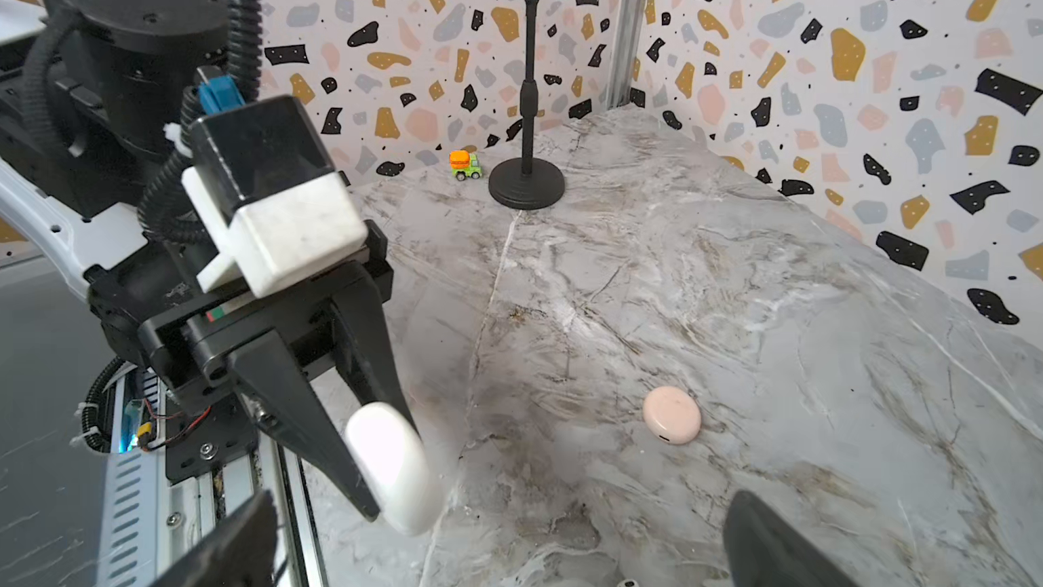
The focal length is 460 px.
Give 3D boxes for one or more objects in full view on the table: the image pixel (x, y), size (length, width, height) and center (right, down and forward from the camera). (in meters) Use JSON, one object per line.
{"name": "round pink case", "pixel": [669, 412], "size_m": [0.044, 0.040, 0.020], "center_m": [0.134, 0.104, 0.429]}

